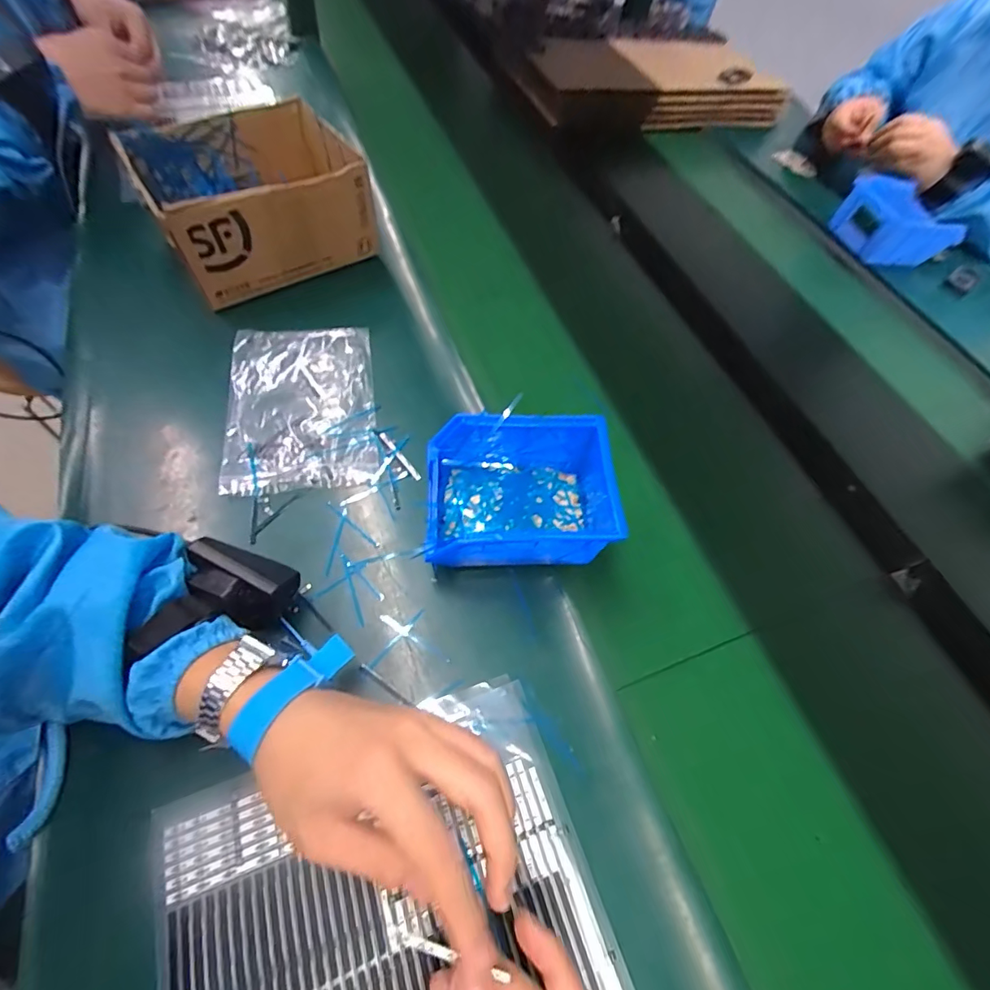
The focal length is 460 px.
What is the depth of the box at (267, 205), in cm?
50.4
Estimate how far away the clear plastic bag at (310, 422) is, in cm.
43.4
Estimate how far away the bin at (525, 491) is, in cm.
36.7
